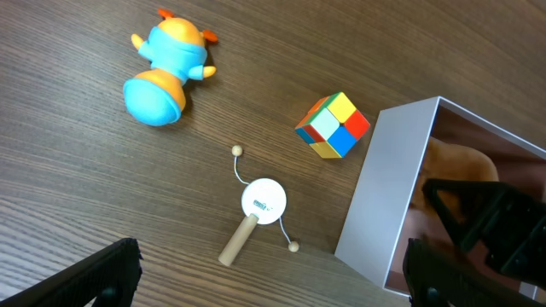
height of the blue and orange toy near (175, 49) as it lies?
5.1 centimetres
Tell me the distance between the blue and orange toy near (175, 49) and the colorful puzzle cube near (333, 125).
16.7 centimetres
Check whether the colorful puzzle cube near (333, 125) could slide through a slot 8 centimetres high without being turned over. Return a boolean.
true
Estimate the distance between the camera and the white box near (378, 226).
28.3 centimetres
